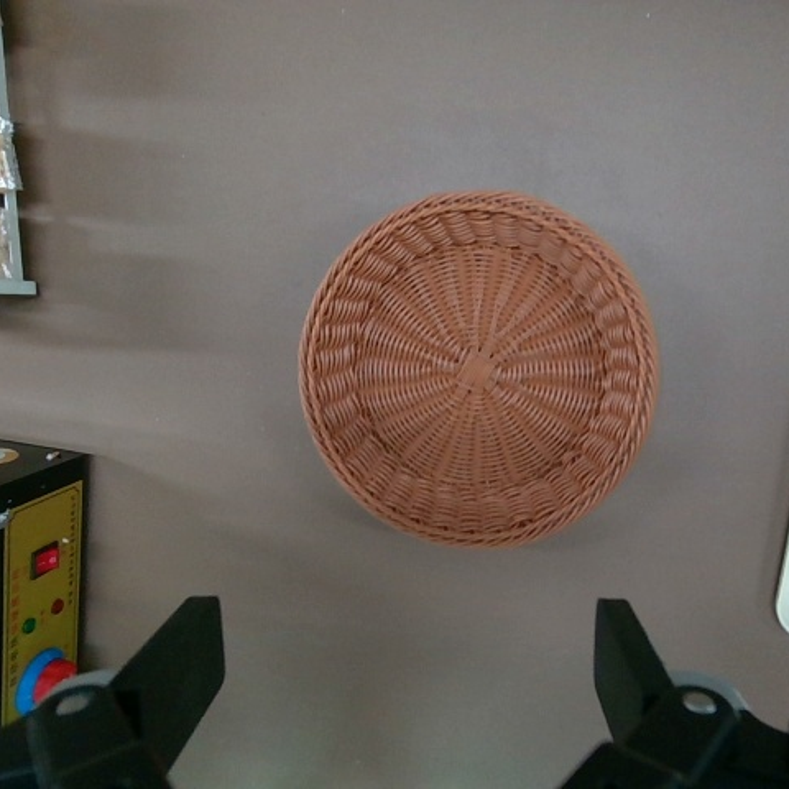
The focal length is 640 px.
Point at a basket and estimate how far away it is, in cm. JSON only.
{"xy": [480, 349], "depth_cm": 55.7}
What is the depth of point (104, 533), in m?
0.627
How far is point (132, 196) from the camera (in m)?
0.574
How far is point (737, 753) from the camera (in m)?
0.097
